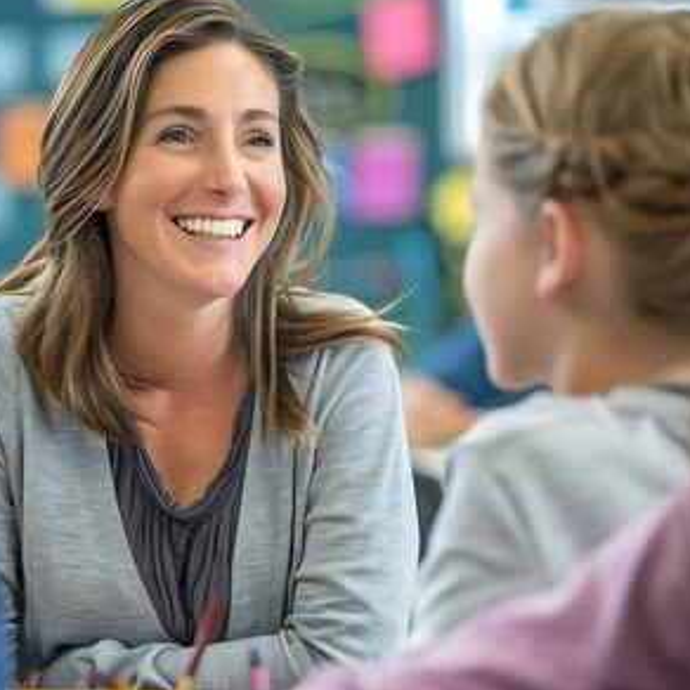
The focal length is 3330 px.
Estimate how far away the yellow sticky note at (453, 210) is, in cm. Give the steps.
Edges: (453, 166), (454, 246)
Real size ≈ 18.9 cm
Apparent size = sqrt((454 - 453)^2 + (246 - 166)^2) = 80 px
Distance from the camera = focal length * real size / apparent size = 3330 * 18.9 / 80 = 786.7 cm
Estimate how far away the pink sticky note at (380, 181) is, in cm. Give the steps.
Edges: (385, 126), (385, 224)
Real size ≈ 23.6 cm
Apparent size = 224 - 126 = 98 px
Distance from the camera = focal length * real size / apparent size = 3330 * 23.6 / 98 = 801.9 cm
